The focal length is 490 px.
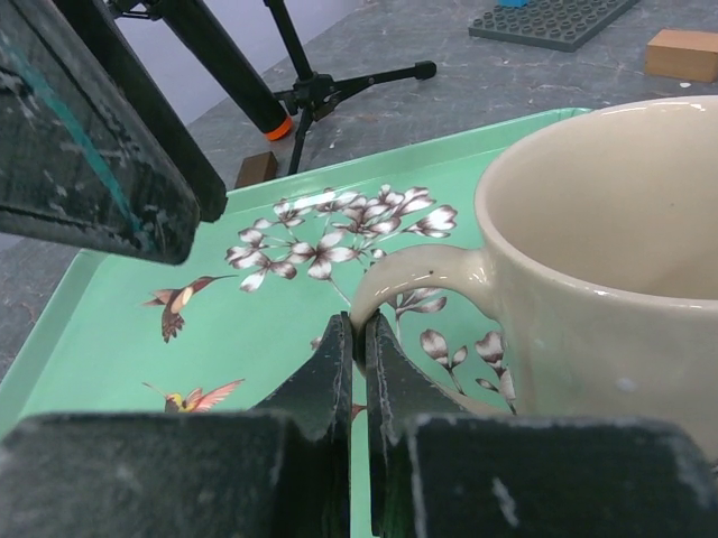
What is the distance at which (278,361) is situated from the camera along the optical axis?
293 millimetres

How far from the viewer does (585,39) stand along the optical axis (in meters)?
0.439

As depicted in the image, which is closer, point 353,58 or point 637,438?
point 637,438

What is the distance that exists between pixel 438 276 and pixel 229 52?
0.376 metres

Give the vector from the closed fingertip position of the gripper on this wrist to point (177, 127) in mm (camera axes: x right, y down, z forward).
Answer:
(-57, -61, 1)

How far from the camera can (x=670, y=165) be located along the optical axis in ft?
0.454

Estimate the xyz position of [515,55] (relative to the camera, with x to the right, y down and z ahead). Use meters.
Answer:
(0.151, -0.206, 0.463)

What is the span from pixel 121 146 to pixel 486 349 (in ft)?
0.700

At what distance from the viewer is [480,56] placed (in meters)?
0.482

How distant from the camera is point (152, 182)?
0.087m

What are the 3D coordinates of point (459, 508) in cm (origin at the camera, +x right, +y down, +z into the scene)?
(0.6, 1.5, 3.0)

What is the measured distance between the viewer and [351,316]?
137 mm

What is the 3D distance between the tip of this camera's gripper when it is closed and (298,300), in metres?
0.177

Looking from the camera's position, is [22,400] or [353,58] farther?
[353,58]

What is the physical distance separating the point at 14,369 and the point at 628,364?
39.3cm

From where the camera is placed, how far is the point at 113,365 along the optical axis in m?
0.336

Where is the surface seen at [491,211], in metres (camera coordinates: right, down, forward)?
(0.034, -0.015, 0.122)

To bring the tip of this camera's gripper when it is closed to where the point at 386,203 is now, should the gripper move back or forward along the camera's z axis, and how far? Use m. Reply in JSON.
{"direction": "forward", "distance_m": 0.214}

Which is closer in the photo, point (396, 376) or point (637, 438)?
point (637, 438)

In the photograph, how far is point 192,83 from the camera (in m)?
0.637

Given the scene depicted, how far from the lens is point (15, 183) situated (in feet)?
0.263

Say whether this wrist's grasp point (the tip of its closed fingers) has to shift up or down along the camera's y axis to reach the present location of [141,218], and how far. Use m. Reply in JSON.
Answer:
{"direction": "up", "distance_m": 0.026}

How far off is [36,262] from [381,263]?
464mm

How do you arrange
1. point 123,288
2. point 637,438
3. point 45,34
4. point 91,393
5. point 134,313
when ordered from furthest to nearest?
point 123,288 > point 134,313 > point 91,393 > point 45,34 > point 637,438

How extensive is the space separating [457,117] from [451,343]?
23.6cm

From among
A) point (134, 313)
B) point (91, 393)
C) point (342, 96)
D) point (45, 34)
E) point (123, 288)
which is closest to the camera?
point (45, 34)
